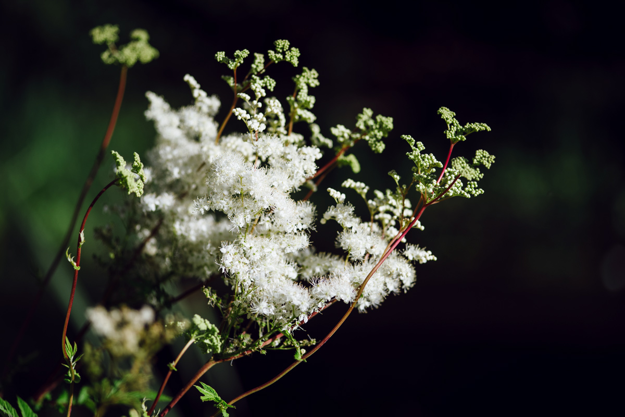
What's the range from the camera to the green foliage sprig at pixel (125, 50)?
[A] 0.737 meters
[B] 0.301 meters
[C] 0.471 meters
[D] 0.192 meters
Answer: [D]
